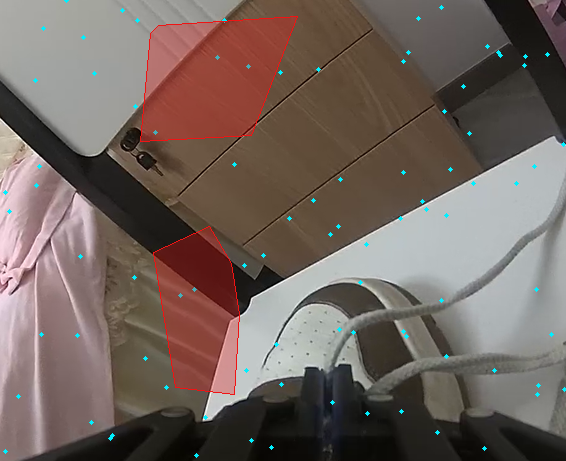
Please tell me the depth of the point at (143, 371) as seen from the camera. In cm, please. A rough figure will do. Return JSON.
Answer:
{"answer_cm": 64}
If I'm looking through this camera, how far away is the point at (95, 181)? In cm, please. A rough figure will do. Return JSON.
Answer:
{"answer_cm": 36}
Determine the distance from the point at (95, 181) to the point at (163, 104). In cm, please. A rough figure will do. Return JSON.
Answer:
{"answer_cm": 31}
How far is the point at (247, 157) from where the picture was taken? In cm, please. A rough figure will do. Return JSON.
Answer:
{"answer_cm": 70}
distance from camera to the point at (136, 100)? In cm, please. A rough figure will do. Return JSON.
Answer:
{"answer_cm": 31}
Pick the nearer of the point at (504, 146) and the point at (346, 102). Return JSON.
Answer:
{"answer": "point at (346, 102)"}
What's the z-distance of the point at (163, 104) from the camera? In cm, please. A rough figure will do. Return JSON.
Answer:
{"answer_cm": 64}
